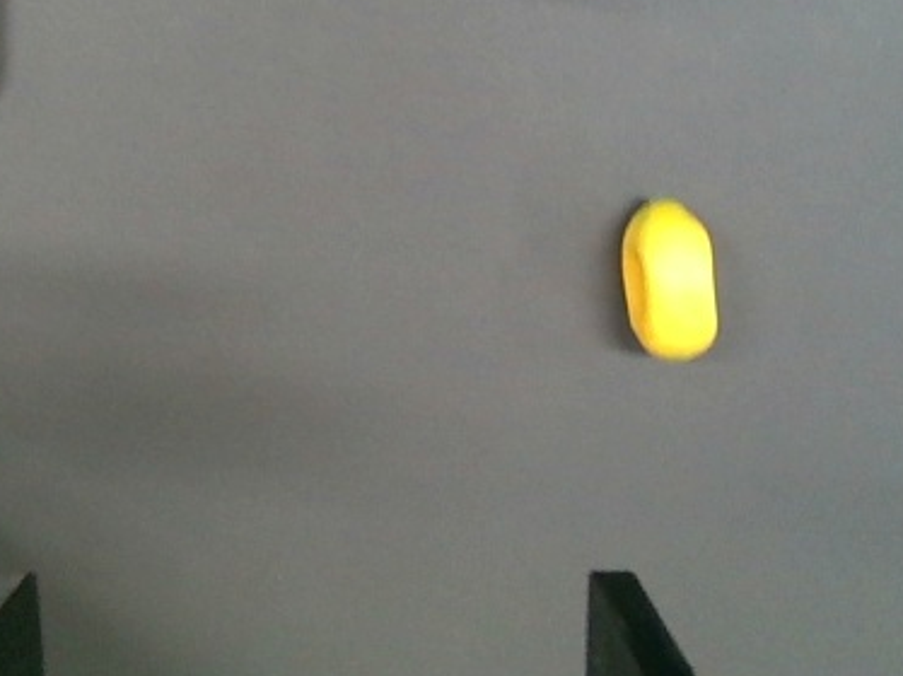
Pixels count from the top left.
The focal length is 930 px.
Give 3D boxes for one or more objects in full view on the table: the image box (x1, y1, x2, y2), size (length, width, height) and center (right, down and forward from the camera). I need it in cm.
- yellow computer mouse: [623, 198, 717, 360], [8.2, 4.3, 4.6], [11.2, -3.4, 51.2] cm

